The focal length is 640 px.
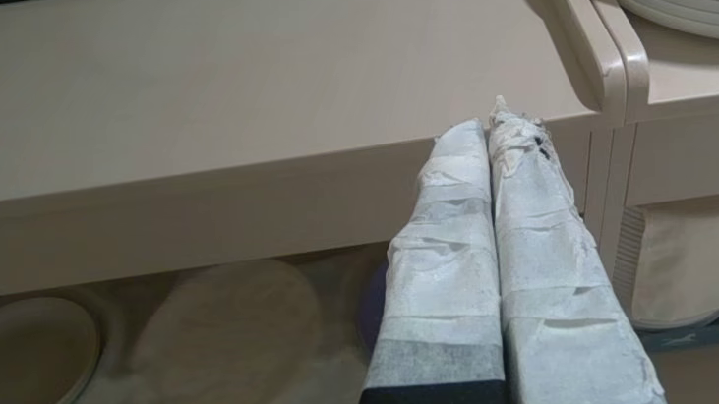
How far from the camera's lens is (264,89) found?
437mm

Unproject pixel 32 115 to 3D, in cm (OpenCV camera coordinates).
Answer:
(-22.7, -6.2, 46.8)

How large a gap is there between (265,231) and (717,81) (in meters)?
0.31

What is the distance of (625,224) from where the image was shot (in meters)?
0.45

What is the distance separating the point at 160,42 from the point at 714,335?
66.5 centimetres

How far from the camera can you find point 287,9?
1.665 feet

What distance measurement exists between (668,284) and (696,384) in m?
0.15

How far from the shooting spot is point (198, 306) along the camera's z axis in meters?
0.85

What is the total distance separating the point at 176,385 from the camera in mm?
778

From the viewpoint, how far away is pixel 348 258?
833mm

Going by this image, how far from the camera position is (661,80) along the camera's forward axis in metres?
0.37

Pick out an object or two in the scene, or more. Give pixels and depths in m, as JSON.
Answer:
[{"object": "beige plate", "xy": [4, 367], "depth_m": 0.836}]

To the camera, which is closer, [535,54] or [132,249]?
[535,54]

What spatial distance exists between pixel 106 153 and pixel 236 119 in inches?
3.31

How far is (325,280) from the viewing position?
82.2 centimetres

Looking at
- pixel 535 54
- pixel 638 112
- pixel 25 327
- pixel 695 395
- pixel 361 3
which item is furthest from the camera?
pixel 25 327

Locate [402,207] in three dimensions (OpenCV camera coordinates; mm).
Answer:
(30, 4, 415)

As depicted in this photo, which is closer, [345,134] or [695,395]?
[345,134]
